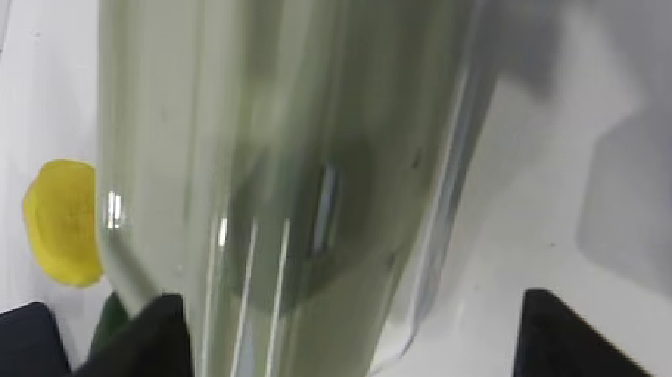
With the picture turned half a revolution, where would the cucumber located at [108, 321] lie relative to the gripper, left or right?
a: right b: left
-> a: right
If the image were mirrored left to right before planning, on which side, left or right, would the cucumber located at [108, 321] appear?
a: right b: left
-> a: right
